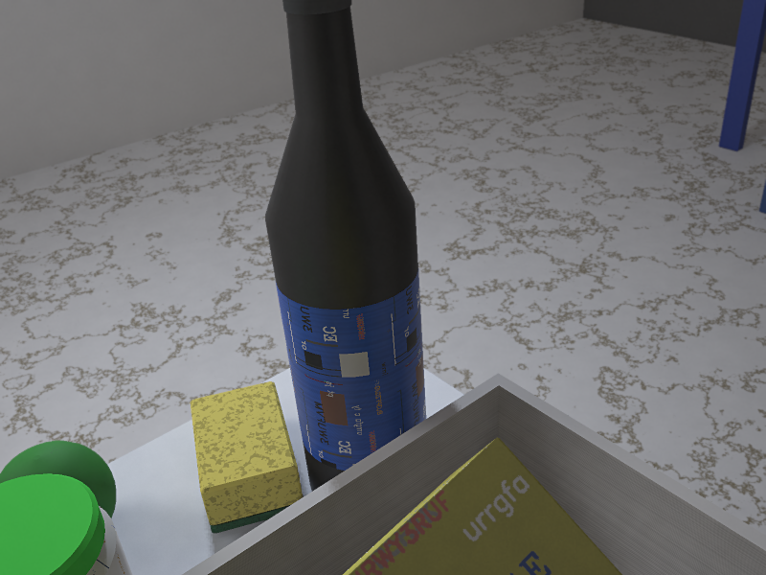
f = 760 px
The estimated distance from the sponge at (x=243, y=456) to the bottle at (x=343, y=256) is 16.3cm.
Of the sponge at (x=243, y=456) and the spot at (x=642, y=551), the one in front from the camera's view is the spot at (x=642, y=551).
The spot at (x=168, y=110) sits 309.5cm from the camera.
In camera coordinates, the bottle at (x=343, y=256) has a depth of 35.6cm.
The distance between the lens and the spot at (x=614, y=502) is 39.2cm.
